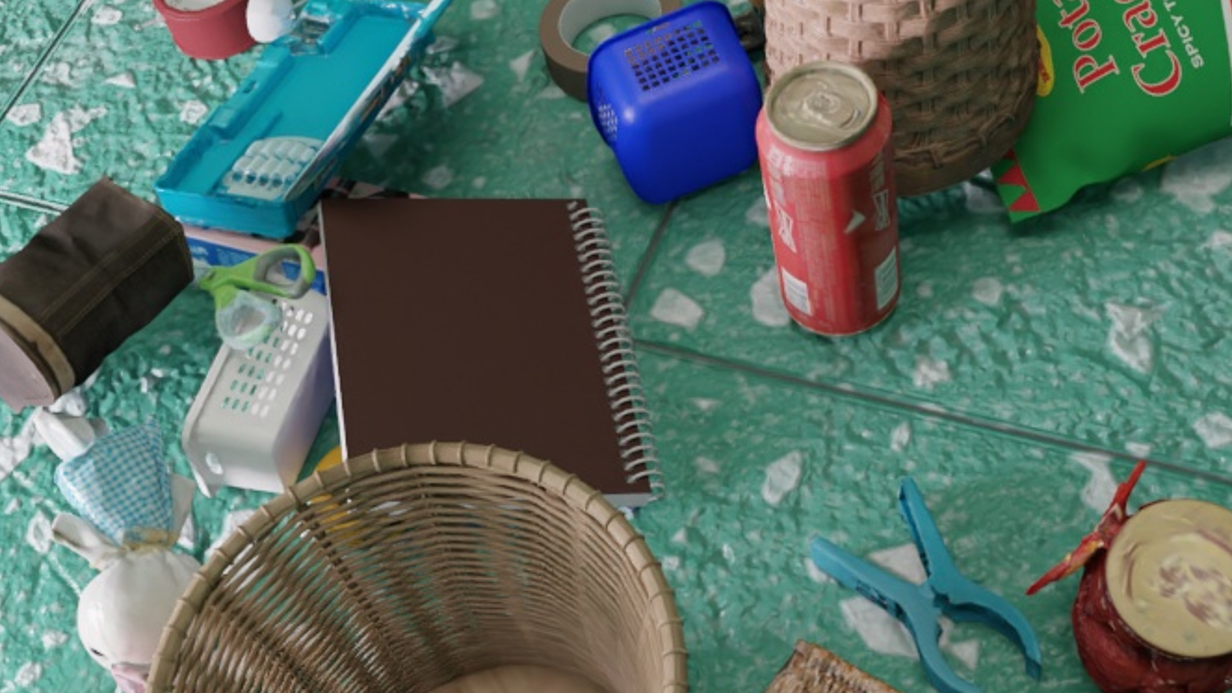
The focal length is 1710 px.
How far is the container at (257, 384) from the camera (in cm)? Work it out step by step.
Edge pixels: (273, 246), (273, 492)
Actual size ≈ 14.2 cm
Apparent size = 492 - 246 = 246 px
Depth = focal length · actual size / apparent size = 1710 · 14.2 / 246 = 98.7 cm
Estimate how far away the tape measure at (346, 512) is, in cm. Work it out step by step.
Edge pixels: (318, 459), (364, 544)
Actual size ≈ 5.4 cm
Apparent size = √((364 - 318)² + (544 - 459)²) = 97 px
Depth = focal length · actual size / apparent size = 1710 · 5.4 / 97 = 95.2 cm
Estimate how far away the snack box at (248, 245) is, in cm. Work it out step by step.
Edge pixels: (193, 264), (422, 196)
Actual size ≈ 14.7 cm
Apparent size = √((422 - 193)² + (264 - 196)²) = 239 px
Depth = focal length · actual size / apparent size = 1710 · 14.7 / 239 = 105.2 cm
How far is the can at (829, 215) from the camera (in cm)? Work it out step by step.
Edge pixels: (818, 62), (838, 335)
Actual size ≈ 14.4 cm
Apparent size = √((838 - 818)² + (335 - 62)²) = 274 px
Depth = focal length · actual size / apparent size = 1710 · 14.4 / 274 = 89.9 cm
